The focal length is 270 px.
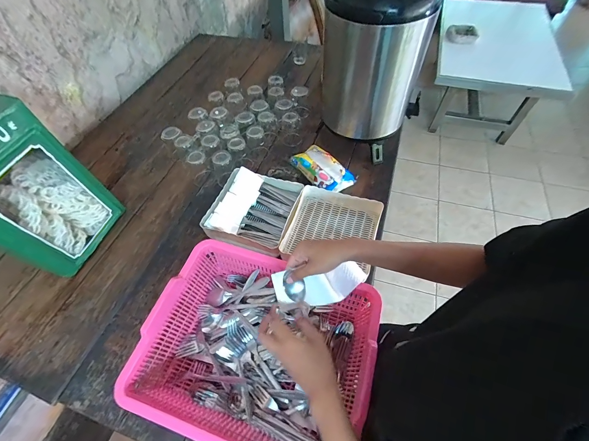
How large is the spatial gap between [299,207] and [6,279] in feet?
2.52

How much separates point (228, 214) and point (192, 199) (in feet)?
0.56

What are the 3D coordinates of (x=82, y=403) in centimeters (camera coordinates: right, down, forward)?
(-41.1, 35.6, 52.5)

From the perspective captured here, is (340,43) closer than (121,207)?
Yes

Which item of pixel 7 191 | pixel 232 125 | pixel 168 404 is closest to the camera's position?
pixel 168 404

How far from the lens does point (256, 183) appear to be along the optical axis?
75.1 cm

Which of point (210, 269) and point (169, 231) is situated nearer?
point (210, 269)

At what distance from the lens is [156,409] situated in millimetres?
420

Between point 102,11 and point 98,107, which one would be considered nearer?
point 102,11

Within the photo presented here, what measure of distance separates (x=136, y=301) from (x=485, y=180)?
1.86 m

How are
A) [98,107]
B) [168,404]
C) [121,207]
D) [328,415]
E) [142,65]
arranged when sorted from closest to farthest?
[328,415]
[168,404]
[121,207]
[98,107]
[142,65]

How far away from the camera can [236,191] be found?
28.72 inches

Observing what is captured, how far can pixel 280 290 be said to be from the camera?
47.2 centimetres

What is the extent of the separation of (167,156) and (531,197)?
1905 millimetres

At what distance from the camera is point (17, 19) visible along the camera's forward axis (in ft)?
2.38

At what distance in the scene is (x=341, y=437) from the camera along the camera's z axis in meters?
0.32

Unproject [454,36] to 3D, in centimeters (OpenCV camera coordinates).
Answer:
(96.5, -111.3, 163.4)

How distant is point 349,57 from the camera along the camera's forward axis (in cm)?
60.2

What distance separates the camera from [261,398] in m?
0.48

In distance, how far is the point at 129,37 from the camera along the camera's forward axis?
106.3cm

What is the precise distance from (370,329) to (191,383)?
348 mm

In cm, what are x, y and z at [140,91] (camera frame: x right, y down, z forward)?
(-59.6, -50.2, 104.9)

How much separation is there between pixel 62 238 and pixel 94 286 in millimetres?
133
